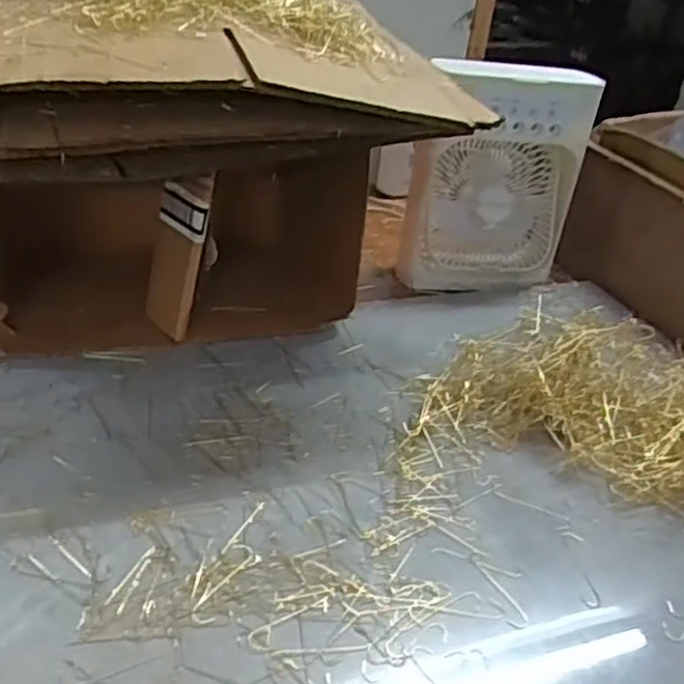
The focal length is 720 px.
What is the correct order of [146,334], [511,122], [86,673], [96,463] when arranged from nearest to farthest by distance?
[86,673] < [96,463] < [146,334] < [511,122]

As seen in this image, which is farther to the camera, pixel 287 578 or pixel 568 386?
pixel 568 386

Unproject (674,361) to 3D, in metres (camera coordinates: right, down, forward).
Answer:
(0.304, 0.018, 0.660)

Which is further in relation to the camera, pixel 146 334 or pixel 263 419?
pixel 146 334

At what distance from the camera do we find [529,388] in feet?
2.087

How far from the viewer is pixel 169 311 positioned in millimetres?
688

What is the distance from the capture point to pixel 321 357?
0.705m

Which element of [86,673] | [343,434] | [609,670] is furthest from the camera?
[343,434]

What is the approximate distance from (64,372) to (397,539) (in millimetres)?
328

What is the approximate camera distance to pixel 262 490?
0.542 meters

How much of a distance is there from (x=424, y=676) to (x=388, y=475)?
172 mm

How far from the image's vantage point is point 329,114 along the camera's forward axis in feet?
1.691

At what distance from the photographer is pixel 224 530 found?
1.662 feet

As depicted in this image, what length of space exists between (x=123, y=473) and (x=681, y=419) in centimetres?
46.3

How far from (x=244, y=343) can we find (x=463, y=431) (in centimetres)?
23.1

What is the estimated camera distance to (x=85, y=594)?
45.1 centimetres

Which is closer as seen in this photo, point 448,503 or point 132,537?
point 132,537

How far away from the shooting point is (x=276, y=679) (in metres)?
0.417

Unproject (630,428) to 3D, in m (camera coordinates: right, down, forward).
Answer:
(0.247, 0.074, 0.617)

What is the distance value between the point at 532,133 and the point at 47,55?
1.759 feet

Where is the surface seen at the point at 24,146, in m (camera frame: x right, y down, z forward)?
(-0.201, -0.124, 0.457)

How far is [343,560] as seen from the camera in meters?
0.497

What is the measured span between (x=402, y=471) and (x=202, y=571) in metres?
0.181
